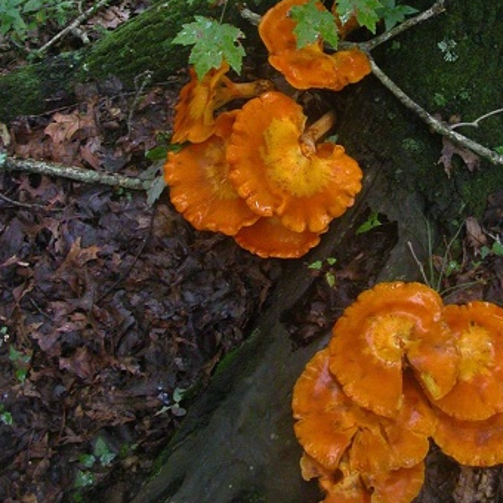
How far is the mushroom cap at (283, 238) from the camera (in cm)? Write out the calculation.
Edge pixels: (242, 228), (309, 251)
Physical span ≈ 10.9 cm
Span in pixels = √((309 - 242)² + (251 - 228)²) = 71 px
Focal length ≈ 860 px
Depth = focal length · physical span / span in pixels = 860 · 10.9 / 71 = 132.0 cm
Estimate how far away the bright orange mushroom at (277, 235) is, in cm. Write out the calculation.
Edge pixels: (242, 228), (308, 252)
Physical span ≈ 10.8 cm
Span in pixels = √((308 - 242)² + (252 - 228)²) = 70 px
Depth = focal length · physical span / span in pixels = 860 · 10.8 / 70 = 132.7 cm
